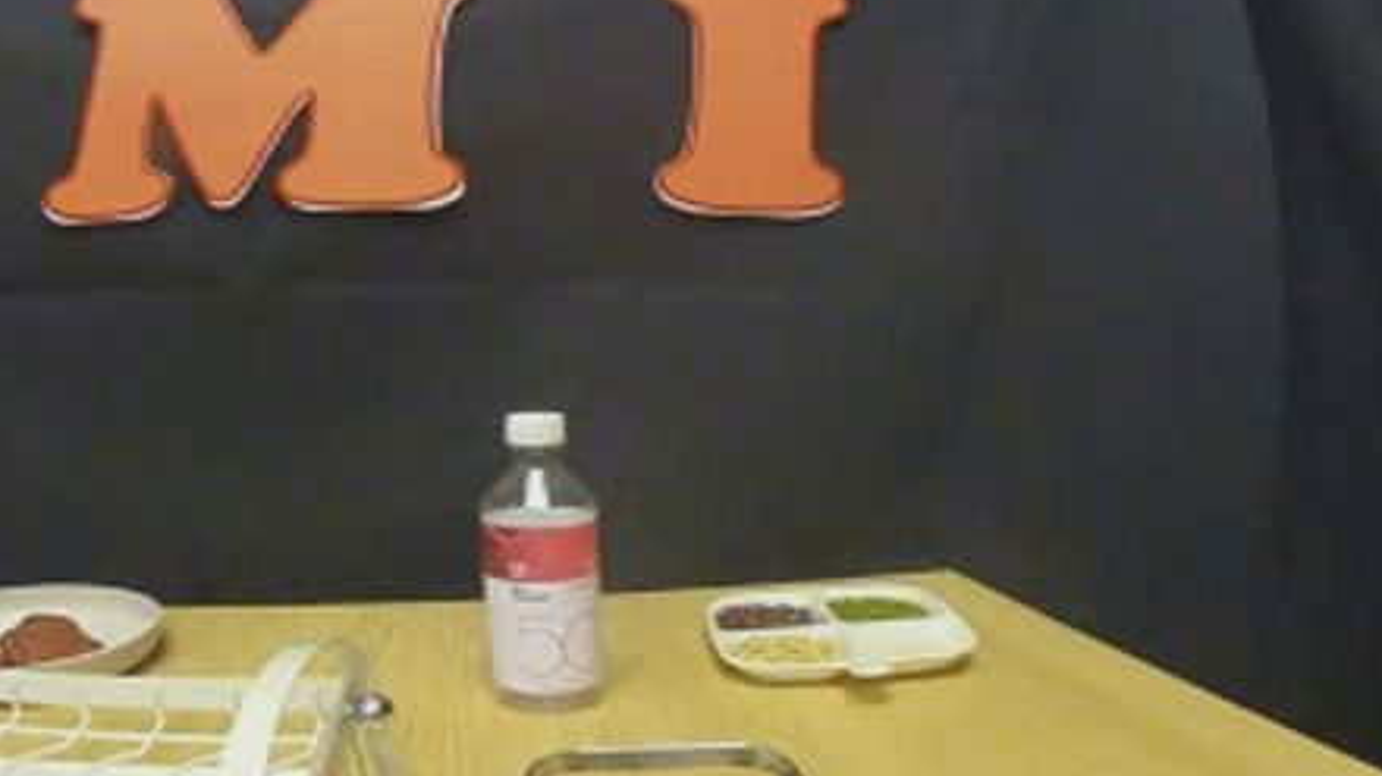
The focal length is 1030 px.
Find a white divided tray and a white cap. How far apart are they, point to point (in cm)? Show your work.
White divided tray: at (843, 629), depth ≈ 61.4 cm
White cap: at (538, 435), depth ≈ 50.0 cm
Offset across the image ≈ 21.3 cm
Depth offset = 61.4 - 50.0 = 11.4 cm
Straight-line distance = √(offset across the image² + depth offset²) = √(21.3² + 11.4²) = 24.2 cm
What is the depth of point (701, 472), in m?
0.78
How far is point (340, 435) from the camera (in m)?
0.73
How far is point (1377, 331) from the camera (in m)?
0.78
